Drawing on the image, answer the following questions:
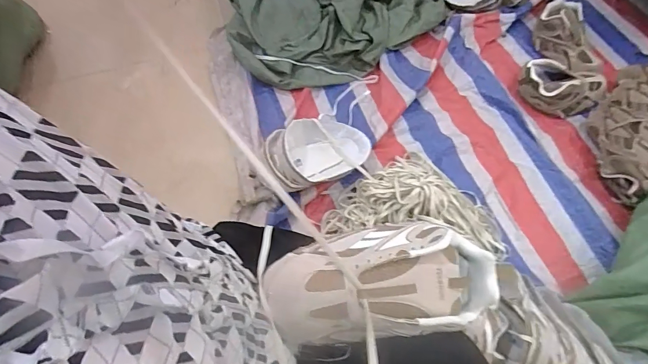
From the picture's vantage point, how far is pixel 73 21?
4.548ft

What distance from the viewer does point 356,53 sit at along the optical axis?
1.094 m

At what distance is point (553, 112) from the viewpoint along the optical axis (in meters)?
1.019

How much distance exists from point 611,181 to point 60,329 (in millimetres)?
1097

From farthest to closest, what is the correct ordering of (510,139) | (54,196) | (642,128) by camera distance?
1. (510,139)
2. (642,128)
3. (54,196)

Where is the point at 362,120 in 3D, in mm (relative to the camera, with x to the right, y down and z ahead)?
(105, -168, 1037)

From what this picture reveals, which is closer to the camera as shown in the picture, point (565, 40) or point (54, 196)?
point (54, 196)

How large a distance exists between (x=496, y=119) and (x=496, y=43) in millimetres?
294

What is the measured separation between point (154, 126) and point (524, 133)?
107.3cm

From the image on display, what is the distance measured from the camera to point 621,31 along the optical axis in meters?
1.171

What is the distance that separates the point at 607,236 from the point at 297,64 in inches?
34.98

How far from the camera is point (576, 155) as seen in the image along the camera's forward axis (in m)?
1.025

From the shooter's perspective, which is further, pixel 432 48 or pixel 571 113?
pixel 432 48

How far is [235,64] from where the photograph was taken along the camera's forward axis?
113.7cm

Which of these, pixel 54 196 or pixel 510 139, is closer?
pixel 54 196

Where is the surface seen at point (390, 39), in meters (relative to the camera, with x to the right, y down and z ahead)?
(0.194, -0.413, 1.101)

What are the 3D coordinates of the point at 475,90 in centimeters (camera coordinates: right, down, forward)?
(42.9, -25.8, 107.7)

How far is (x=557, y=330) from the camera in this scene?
2.217 feet

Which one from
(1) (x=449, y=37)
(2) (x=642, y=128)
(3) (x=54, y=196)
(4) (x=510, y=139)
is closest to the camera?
(3) (x=54, y=196)

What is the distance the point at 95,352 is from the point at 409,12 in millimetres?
1180

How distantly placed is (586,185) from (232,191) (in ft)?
2.965

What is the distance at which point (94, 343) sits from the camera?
19.8 centimetres

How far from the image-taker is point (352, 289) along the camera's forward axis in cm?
41.7
